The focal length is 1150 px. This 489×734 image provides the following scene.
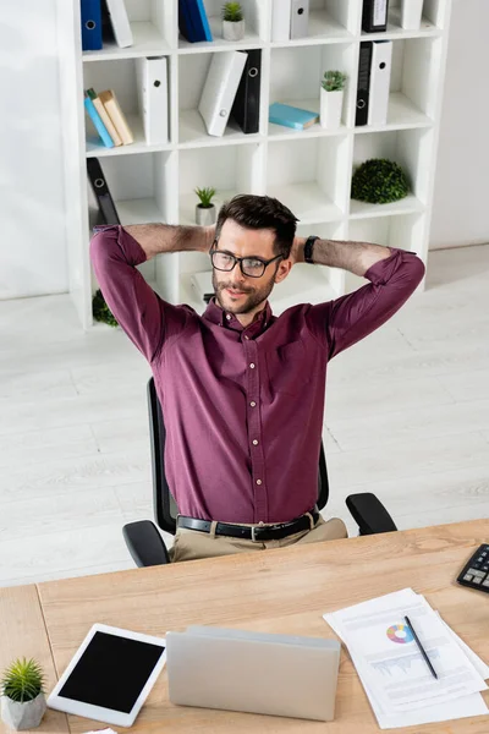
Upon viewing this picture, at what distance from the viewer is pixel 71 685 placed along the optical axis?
200cm

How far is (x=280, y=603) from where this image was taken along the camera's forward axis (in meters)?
2.21

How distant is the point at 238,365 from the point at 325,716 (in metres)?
0.95

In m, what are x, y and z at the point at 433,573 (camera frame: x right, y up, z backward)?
(0.38, -0.41, -2.31)

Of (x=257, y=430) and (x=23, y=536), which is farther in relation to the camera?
(x=23, y=536)

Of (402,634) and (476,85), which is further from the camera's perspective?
(476,85)

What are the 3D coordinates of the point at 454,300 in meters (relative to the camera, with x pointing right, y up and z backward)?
(0.93, 0.30, -5.08)

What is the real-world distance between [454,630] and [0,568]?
68.1 inches

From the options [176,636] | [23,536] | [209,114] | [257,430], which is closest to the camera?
[176,636]

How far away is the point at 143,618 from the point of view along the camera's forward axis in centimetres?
216

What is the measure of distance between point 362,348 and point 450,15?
1406 millimetres

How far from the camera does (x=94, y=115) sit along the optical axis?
14.3 feet

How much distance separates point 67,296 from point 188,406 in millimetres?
2424

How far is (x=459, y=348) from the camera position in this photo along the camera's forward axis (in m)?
4.73

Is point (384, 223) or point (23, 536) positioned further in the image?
point (384, 223)

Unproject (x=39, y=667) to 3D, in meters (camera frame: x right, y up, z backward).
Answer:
(-0.36, -0.53, -2.04)

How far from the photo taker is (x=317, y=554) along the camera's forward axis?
92.1 inches

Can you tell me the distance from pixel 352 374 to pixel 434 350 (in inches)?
16.4

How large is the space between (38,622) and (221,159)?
10.2ft

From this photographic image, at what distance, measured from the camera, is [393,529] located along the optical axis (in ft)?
8.39

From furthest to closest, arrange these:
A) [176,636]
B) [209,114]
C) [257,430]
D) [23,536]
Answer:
[209,114] → [23,536] → [257,430] → [176,636]

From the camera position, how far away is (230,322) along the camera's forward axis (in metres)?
2.73

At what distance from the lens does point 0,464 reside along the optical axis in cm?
392
